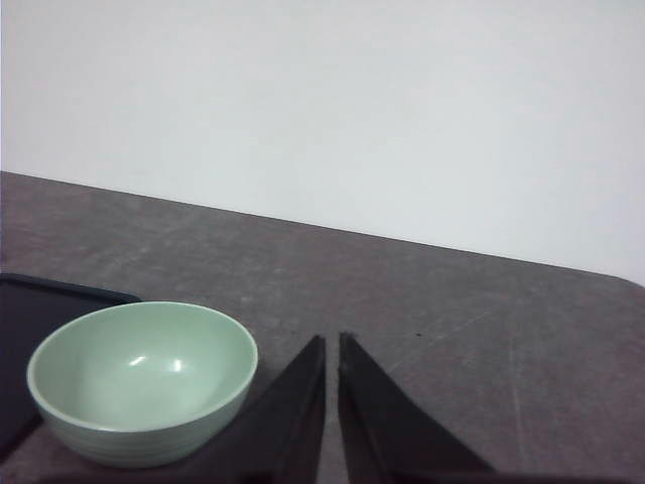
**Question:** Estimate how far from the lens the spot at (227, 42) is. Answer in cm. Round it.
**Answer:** about 68cm

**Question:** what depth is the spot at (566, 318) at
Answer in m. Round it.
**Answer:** about 0.57m

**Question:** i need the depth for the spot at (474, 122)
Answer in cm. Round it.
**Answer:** about 68cm

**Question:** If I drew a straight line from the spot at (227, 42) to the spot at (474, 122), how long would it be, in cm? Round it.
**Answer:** about 38cm

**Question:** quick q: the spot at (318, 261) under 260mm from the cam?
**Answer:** no

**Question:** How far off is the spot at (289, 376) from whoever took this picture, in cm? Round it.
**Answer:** about 10cm

